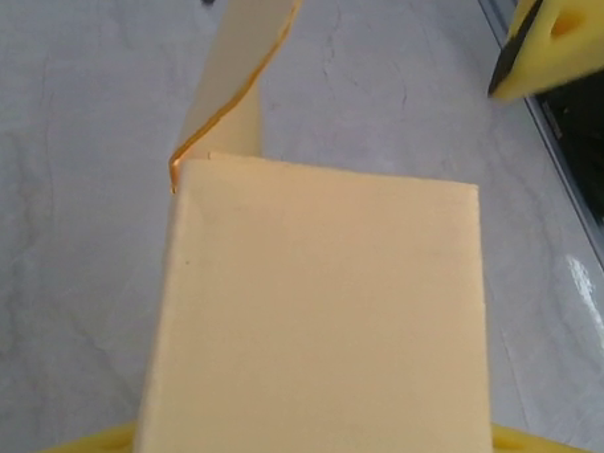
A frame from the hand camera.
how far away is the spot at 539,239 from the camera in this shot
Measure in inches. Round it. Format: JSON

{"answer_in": 14}

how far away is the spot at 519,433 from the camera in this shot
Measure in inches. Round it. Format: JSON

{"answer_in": 3}

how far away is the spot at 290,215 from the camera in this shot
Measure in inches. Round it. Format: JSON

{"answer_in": 3}

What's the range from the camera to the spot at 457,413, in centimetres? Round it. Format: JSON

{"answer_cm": 6}

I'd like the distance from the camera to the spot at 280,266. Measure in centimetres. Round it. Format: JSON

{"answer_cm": 6}

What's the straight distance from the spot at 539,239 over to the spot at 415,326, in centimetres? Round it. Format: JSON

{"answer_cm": 34}

